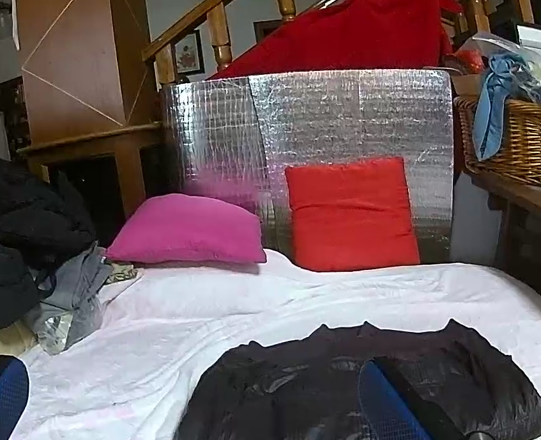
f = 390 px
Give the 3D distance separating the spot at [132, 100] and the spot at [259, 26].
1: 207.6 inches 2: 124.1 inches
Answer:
2
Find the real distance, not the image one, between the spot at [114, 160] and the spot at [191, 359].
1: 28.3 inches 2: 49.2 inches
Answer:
1
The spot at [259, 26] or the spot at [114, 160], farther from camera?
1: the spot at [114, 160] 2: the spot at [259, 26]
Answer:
2
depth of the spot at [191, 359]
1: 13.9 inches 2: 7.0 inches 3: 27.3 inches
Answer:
3
